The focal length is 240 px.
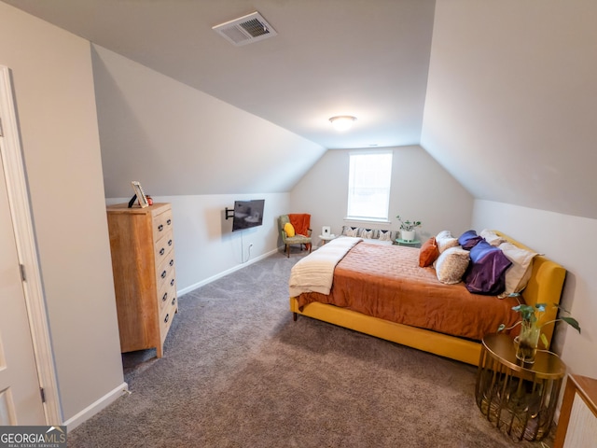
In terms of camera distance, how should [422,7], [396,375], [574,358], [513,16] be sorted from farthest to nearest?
[396,375] → [574,358] → [422,7] → [513,16]

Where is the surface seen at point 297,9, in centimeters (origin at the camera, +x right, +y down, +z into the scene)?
(-1, -109, 121)

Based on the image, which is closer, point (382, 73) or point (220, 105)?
point (382, 73)

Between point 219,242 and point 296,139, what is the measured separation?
2183 mm

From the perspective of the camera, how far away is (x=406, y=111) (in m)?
2.75

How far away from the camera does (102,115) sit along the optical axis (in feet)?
6.17

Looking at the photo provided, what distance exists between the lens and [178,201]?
324cm

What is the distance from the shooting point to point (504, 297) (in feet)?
6.40

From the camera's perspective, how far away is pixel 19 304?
130 cm

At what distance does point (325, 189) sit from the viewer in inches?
226

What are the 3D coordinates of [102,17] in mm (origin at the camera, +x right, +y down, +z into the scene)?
(-1076, -1132, 1292)

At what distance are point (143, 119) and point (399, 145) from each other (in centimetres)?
446

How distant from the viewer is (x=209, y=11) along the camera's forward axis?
124cm

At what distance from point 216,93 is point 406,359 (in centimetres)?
309

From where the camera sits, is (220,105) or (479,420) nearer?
(479,420)

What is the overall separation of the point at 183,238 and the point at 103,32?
2.38 m

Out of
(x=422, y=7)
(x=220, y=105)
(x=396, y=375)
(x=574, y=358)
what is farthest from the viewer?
(x=220, y=105)

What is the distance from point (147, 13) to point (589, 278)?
299 cm

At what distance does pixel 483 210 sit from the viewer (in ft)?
12.7

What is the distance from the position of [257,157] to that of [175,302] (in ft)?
7.66

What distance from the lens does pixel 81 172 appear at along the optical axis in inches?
58.0

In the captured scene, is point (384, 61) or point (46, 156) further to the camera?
point (384, 61)

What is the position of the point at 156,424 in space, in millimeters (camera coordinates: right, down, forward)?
(-937, 1318, 1554)
